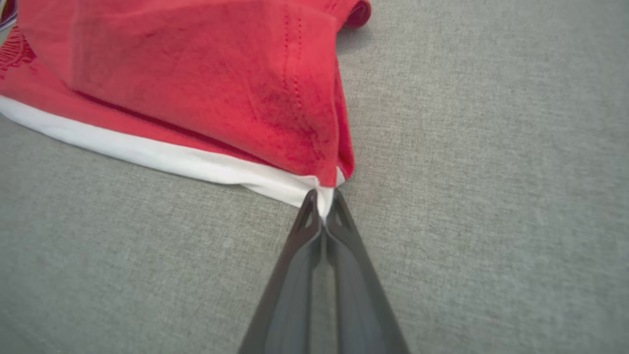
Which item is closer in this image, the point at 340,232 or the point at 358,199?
the point at 340,232

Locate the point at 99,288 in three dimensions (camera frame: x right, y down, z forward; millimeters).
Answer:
(-97, 50, 105)

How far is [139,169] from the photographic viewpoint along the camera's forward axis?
0.413 ft

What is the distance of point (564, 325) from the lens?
7.4 cm

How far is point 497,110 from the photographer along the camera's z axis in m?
0.112

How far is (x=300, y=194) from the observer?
0.340 feet

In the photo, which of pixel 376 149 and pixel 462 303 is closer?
pixel 462 303

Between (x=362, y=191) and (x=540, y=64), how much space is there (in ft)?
0.398

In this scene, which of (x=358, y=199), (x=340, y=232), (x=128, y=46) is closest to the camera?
(x=340, y=232)

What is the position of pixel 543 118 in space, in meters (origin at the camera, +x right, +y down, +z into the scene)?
(0.104, -0.026, 0.107)

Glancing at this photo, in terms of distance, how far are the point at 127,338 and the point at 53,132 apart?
0.137 metres

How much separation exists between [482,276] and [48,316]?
18.5 centimetres

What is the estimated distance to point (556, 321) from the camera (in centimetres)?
7.4

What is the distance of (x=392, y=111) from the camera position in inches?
4.69

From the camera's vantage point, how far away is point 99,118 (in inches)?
5.41

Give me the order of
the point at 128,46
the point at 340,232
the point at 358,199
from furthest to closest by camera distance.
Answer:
1. the point at 128,46
2. the point at 358,199
3. the point at 340,232

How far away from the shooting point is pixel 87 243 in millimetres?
115

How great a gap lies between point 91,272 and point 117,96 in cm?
9.1

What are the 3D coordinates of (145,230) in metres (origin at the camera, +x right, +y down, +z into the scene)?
(-0.079, 0.025, 0.111)

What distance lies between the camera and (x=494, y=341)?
75mm

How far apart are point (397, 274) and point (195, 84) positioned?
4.73 inches

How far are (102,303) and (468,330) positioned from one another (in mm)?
145

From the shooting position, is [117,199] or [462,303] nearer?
[462,303]
